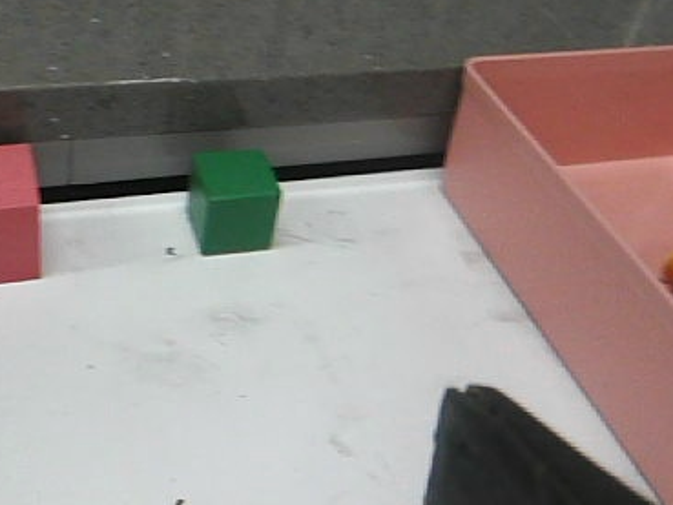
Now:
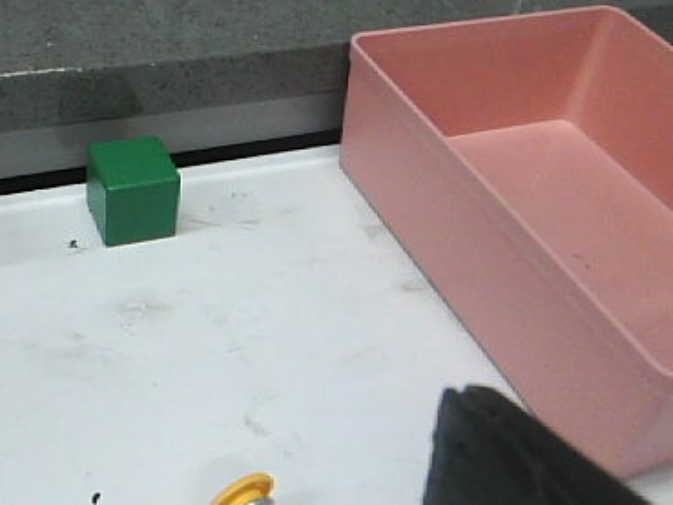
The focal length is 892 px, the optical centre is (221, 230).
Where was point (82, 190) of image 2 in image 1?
[184, 198]
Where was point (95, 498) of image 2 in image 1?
[179, 504]
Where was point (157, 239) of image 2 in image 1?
[254, 252]
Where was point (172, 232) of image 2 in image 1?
[268, 245]
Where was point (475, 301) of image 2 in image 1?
[577, 339]
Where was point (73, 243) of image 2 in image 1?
[171, 250]
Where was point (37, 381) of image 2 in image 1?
[129, 382]
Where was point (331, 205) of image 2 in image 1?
[430, 229]
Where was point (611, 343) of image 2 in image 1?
out of view
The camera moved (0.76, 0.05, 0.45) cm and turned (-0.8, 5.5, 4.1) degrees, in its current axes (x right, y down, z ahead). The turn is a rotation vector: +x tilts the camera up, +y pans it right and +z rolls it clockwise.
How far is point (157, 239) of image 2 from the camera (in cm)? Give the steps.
Same point in image 1: (254, 252)
Lens distortion: small
Without the rotation = (254, 252) rotated by (0.8, -5.5, -4.1) degrees = (169, 240)
Disparity in x = 169 - 157 = 12 px
Pixels from centre = 169 - 221 = -52 px
Depth = (focal length · move right - pixels from centre · move ahead) / disparity = (892 · 0.76 - (-52) · 0.45) / 12 = (677.92 - (-23.4)) / 12 = 701.32 / 12 = 58.4 cm
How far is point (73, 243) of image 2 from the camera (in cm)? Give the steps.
Same point in image 1: (171, 250)
Lens distortion: small
Without the rotation = (171, 250) rotated by (0.8, -5.5, -4.1) degrees = (86, 244)
Disparity in x = 86 - 73 = 13 px
Pixels from centre = 86 - 221 = -135 px
Depth = (focal length · move right - pixels from centre · move ahead) / disparity = (892 · 0.76 - (-135) · 0.45) / 13 = (677.92 - (-60.75)) / 13 = 738.67 / 13 = 56.8 cm
